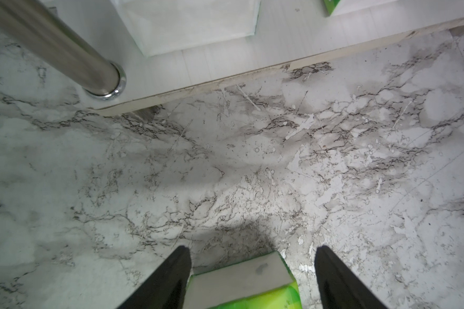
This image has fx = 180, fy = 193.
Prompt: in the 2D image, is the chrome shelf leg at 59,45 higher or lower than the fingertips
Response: Higher.

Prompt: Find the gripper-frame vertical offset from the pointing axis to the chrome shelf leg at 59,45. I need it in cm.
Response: Up by 9.3cm.

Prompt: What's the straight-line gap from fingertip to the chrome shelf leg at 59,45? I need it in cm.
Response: 14.0cm.

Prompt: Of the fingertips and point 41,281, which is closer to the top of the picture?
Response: The fingertips.

